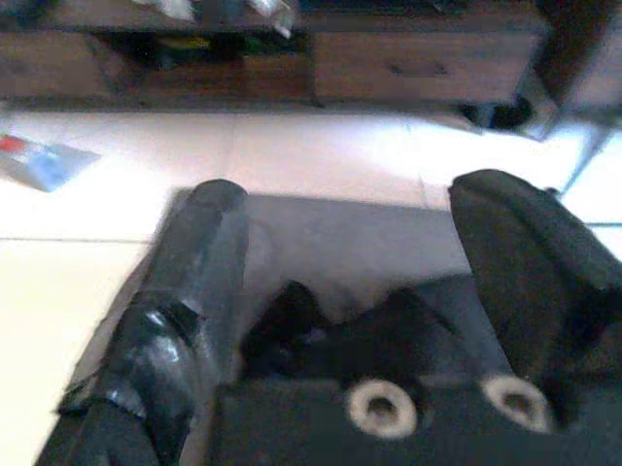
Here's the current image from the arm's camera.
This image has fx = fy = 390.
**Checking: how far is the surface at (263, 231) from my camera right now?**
50.7 cm, roughly.

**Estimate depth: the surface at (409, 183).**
Approximately 103.6 cm.

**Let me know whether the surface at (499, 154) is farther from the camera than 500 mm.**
Yes.

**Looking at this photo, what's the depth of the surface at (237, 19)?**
About 91.6 cm from the camera.

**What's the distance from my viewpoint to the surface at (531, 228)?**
Roughly 6.9 cm.

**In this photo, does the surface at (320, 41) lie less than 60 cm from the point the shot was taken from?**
No.

